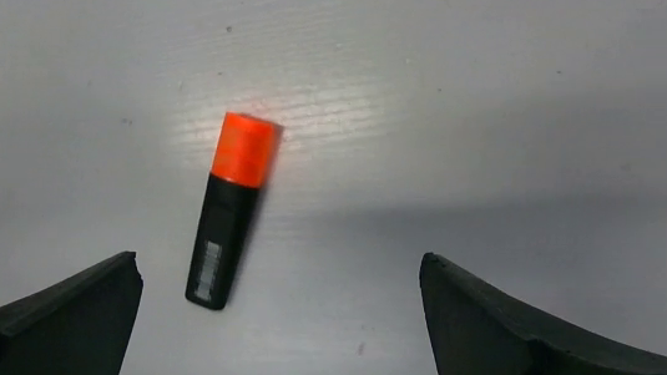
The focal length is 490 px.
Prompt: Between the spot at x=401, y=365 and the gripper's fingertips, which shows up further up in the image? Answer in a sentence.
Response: In the image, the gripper's fingertips appear further up.

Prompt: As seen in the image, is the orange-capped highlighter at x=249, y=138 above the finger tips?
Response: Yes.

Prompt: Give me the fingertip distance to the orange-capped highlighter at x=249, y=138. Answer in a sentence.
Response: Right now, the orange-capped highlighter at x=249, y=138 is 107 millimetres from the gripper tips.

